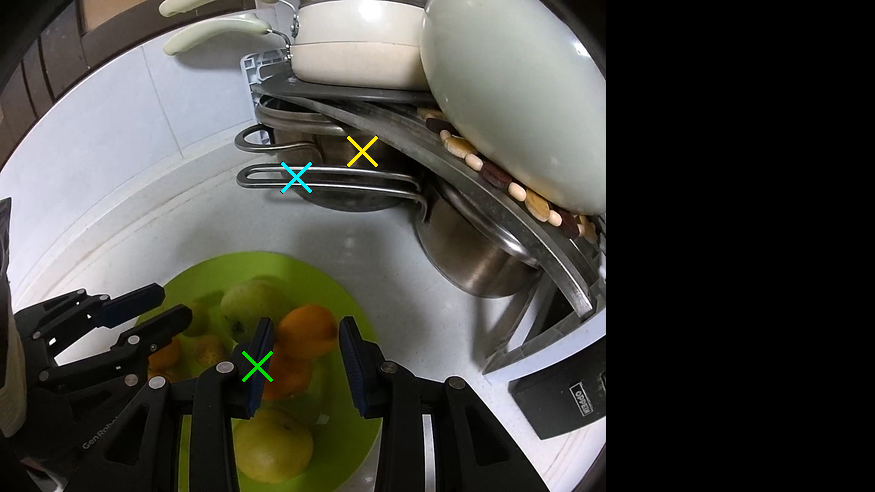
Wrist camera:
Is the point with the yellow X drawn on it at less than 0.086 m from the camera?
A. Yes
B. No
B

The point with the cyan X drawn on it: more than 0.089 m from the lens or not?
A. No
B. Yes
B

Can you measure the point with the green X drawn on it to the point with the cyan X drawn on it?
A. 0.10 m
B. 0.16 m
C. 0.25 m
B

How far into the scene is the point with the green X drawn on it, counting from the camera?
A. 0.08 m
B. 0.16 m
A

